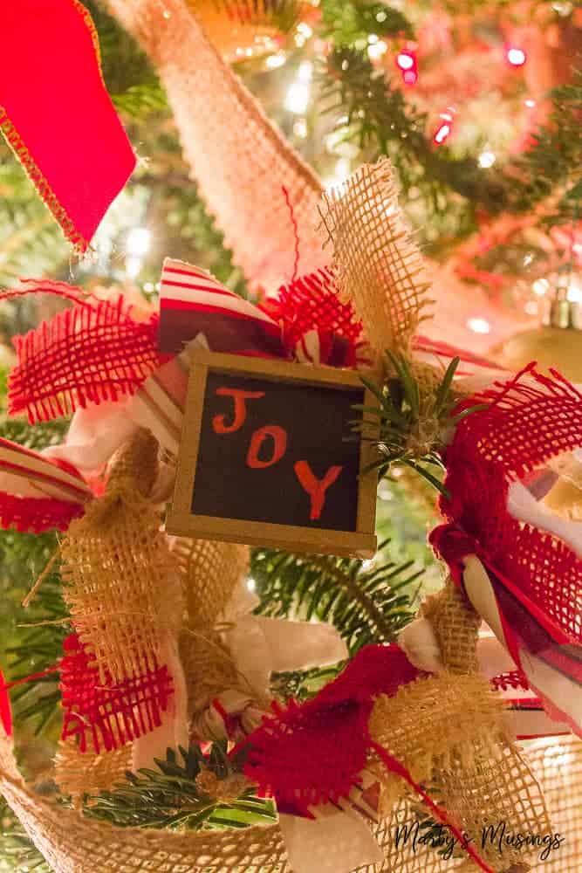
Q: Between the wooden frame of chalkboard and the pine branch at (402, 135), which is at greater depth?
[A] the wooden frame of chalkboard [B] the pine branch
A: [B]
Q: The chalkboard ornament at (273, 457): how wide?
[A] 4 centimeters [B] 8 centimeters
A: [B]
Q: Depth to the chalkboard ornament at (273, 457), please.
[A] 30 centimeters [B] 44 centimeters
A: [B]
Q: What depth would a depth sensor at the camera report for the loosely woven burlap at (124, 572)?
[A] 17 centimeters [B] 28 centimeters [C] 45 centimeters
A: [C]
Q: How wide is the wooden frame of chalkboard from the gripper's point of view?
[A] 5 centimeters [B] 8 centimeters
A: [B]
